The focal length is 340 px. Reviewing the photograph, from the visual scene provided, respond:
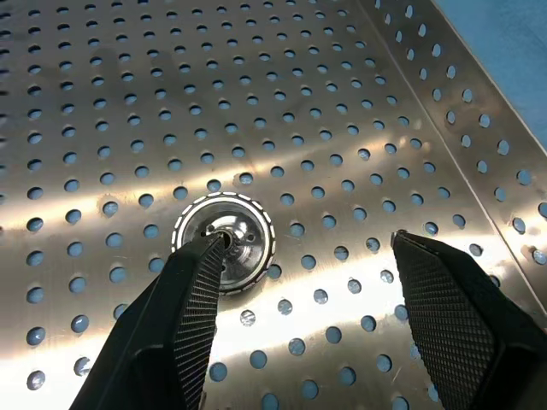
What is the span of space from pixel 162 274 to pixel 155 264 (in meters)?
0.105

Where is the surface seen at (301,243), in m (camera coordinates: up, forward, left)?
(-0.021, 0.183, -0.017)

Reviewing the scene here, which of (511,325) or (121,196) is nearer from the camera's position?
(511,325)

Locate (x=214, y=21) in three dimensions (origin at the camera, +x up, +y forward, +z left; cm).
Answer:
(13.7, 25.2, 4.0)

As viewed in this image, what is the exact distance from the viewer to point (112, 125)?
20.6 cm

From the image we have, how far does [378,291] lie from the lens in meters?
0.177

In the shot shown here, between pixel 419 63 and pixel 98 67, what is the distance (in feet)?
0.718

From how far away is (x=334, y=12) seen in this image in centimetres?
26.5

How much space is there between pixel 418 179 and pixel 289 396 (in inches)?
5.61

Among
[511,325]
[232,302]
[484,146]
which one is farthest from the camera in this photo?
[484,146]

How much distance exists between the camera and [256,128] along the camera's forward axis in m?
0.213

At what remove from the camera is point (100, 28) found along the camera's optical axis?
0.240 m

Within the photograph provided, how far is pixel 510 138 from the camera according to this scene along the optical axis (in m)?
0.196

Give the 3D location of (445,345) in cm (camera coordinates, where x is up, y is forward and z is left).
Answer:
(-3.1, 7.3, -3.9)

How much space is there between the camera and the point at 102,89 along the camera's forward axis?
21.7cm

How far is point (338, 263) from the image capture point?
0.181 metres

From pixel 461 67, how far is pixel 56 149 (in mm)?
253

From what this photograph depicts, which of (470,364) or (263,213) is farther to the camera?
(263,213)

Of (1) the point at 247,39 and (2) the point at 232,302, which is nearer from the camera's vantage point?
(2) the point at 232,302

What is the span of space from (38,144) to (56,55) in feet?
0.240

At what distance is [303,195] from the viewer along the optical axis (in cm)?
19.6

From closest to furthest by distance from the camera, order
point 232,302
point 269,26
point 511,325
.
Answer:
point 511,325, point 232,302, point 269,26

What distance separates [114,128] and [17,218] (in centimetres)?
7.2
